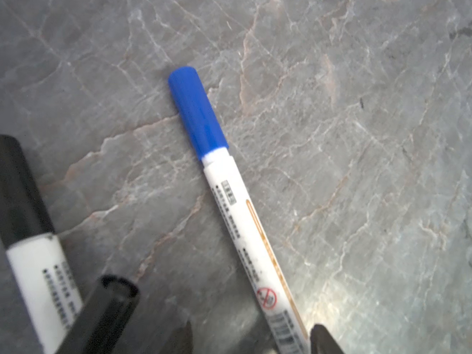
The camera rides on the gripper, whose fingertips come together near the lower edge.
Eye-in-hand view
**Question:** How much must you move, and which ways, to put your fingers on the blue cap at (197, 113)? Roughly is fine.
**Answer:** Left: 0.02 m, up: 0.07 m, forward: 0.04 m.

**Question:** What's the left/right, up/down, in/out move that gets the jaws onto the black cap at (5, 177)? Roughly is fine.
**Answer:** Left: 0.08 m, up: 0.06 m, forward: 0.01 m.

